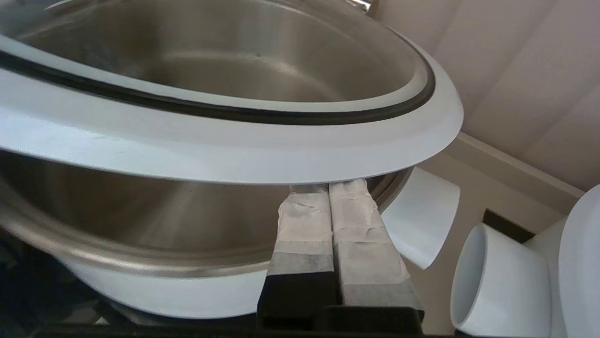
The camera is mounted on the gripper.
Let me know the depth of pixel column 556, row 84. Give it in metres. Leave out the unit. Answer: 0.315
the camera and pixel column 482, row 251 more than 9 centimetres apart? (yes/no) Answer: yes
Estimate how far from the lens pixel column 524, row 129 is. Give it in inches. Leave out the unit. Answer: 14.1
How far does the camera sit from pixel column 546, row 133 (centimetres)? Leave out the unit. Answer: 35.0
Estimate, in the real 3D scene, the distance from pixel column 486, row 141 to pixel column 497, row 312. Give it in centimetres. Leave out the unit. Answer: 27.8
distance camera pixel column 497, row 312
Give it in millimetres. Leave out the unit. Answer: 176
